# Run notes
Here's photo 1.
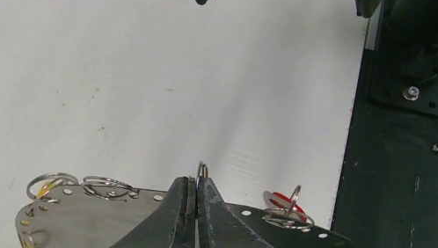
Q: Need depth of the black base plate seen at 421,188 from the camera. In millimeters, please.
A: The camera is separated from the black base plate seen at 421,188 by 322mm.
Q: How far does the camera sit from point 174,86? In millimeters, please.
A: The photo places point 174,86 at a depth of 362mm.
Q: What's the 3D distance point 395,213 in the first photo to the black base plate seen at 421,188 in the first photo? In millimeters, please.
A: Point 395,213 in the first photo and the black base plate seen at 421,188 in the first photo are 33mm apart.
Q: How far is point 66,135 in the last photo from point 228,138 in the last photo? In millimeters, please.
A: Point 66,135 in the last photo and point 228,138 in the last photo sit about 146mm from each other.
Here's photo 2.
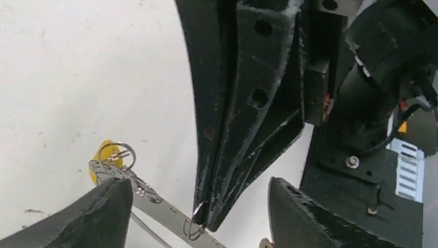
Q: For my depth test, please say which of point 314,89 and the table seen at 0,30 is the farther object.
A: Of the pair point 314,89 and the table seen at 0,30, the one farther out is the table seen at 0,30.
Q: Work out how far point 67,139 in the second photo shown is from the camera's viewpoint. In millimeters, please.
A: Point 67,139 in the second photo shown lies at roughly 387mm from the camera.
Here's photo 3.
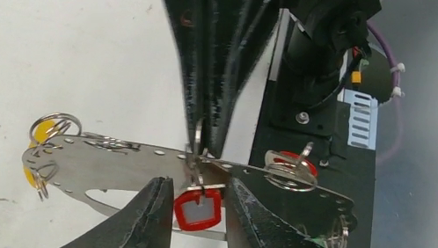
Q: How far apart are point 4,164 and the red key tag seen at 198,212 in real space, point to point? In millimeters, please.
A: The distance of point 4,164 from the red key tag seen at 198,212 is about 303mm.
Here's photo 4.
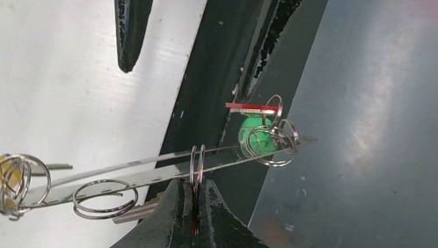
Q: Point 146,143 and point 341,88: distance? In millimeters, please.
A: Between point 146,143 and point 341,88, the distance is 234mm.
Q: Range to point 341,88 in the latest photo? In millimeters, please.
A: The camera sees point 341,88 in the latest photo at a depth of 452mm.
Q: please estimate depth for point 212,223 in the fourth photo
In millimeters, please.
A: In camera coordinates, point 212,223 in the fourth photo has a depth of 95mm.
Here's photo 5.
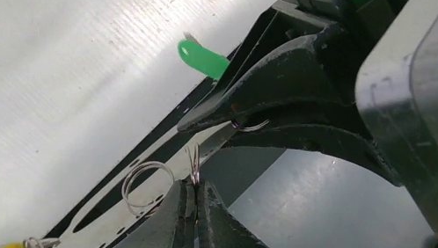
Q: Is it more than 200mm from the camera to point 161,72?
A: Yes.
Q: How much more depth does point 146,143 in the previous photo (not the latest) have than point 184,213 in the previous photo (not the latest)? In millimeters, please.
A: Taking point 184,213 in the previous photo (not the latest) as the reference, point 146,143 in the previous photo (not the latest) is farther away by 314mm.
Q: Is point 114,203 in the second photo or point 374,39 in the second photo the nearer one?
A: Between point 374,39 in the second photo and point 114,203 in the second photo, the nearer to the camera turns out to be point 114,203 in the second photo.
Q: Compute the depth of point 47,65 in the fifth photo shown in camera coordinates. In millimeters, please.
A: In camera coordinates, point 47,65 in the fifth photo shown has a depth of 365mm.
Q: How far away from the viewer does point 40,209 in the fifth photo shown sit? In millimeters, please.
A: Looking through the camera, point 40,209 in the fifth photo shown is about 384mm away.
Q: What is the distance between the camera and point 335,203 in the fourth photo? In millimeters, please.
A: The range from the camera to point 335,203 in the fourth photo is 469mm.
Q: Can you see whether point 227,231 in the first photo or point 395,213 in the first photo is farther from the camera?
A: Comparing how far point 227,231 in the first photo and point 395,213 in the first photo are from the camera, the farther is point 395,213 in the first photo.
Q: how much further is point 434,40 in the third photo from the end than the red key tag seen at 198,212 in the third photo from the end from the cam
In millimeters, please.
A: Point 434,40 in the third photo from the end is more remote from the camera than the red key tag seen at 198,212 in the third photo from the end by 322mm.
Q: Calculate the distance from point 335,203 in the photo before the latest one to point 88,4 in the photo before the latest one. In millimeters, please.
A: In the real scene, point 335,203 in the photo before the latest one and point 88,4 in the photo before the latest one are separated by 362mm, point to point.
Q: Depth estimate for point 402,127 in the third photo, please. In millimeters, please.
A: Point 402,127 in the third photo appears at a camera distance of 427mm.
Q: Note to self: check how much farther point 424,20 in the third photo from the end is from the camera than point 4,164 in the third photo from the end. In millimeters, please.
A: Measured from the camera, point 424,20 in the third photo from the end sits behind point 4,164 in the third photo from the end by 123mm.
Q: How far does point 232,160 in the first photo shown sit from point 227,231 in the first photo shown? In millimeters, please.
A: From point 227,231 in the first photo shown to point 232,160 in the first photo shown it is 239mm.
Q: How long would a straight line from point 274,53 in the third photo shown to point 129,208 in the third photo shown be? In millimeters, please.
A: As the crow flies, point 274,53 in the third photo shown to point 129,208 in the third photo shown is 386mm.
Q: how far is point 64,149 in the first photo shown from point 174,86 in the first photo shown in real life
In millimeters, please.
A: The straight-line distance between point 174,86 in the first photo shown and point 64,149 in the first photo shown is 115mm.
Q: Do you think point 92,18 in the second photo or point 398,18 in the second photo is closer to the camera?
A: Looking at point 92,18 in the second photo and point 398,18 in the second photo, the camera sits closer to point 398,18 in the second photo.
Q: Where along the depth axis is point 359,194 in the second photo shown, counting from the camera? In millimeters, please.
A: Along the camera's viewing axis, point 359,194 in the second photo shown is 395mm out.
